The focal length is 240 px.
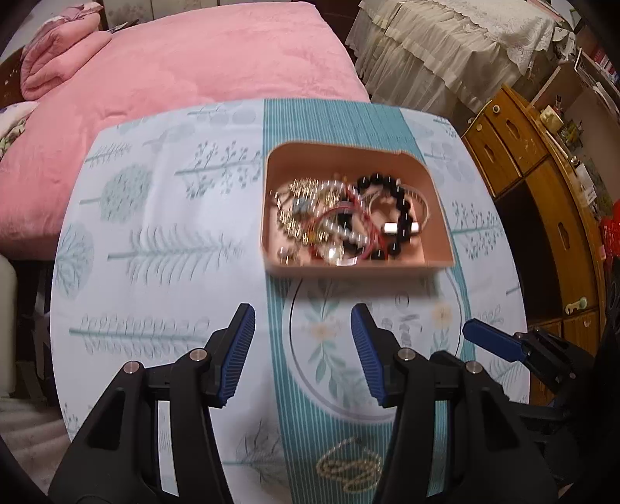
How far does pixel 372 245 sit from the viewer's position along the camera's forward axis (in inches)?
8.49

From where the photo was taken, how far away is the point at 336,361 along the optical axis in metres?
0.196

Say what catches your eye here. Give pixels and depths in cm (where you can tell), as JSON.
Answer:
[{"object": "gold chain", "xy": [349, 469]}, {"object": "table", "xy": [155, 233], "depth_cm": 21.8}, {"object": "jewelry tray", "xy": [434, 217], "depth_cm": 22.4}, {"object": "black bead bracelet", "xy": [403, 217]}, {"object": "pink bed", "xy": [174, 70], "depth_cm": 53.9}]

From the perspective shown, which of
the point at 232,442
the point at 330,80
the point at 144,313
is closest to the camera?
the point at 232,442

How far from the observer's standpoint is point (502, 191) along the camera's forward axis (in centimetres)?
66.1

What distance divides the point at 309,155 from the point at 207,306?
181mm

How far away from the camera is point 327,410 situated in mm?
178

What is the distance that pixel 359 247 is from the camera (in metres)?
0.222

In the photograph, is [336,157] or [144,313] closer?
[144,313]

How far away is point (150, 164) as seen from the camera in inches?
9.81

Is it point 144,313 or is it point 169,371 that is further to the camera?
point 144,313

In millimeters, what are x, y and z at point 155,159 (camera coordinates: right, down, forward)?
(-192, -110, 252)

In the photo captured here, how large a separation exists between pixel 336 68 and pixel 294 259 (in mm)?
681

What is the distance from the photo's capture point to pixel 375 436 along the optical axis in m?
0.169

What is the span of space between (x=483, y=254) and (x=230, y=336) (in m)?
0.328

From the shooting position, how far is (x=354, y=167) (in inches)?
10.04

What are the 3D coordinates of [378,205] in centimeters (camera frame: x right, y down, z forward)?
(8.4, -4.4, 25.8)

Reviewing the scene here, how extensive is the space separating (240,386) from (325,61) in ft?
2.770
